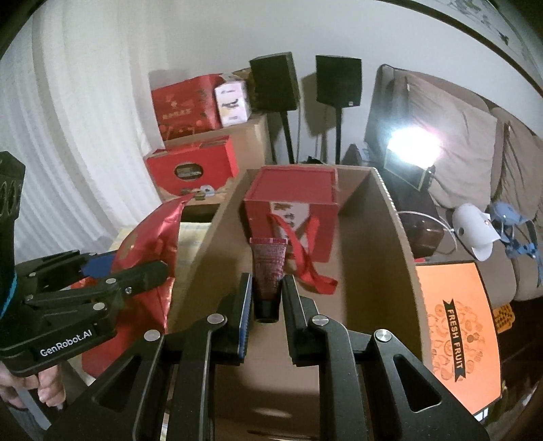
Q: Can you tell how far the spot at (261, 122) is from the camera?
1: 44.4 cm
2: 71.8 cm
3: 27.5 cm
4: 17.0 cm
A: 2: 71.8 cm
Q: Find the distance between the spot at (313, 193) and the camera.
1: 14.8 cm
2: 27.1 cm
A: 2: 27.1 cm
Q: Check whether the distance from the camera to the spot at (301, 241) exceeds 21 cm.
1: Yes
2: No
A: 1: Yes
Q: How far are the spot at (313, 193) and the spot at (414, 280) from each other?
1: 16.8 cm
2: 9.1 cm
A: 1: 16.8 cm
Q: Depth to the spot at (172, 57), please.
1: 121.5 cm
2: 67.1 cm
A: 2: 67.1 cm
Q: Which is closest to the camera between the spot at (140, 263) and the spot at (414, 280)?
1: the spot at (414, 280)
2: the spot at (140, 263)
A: 2: the spot at (140, 263)
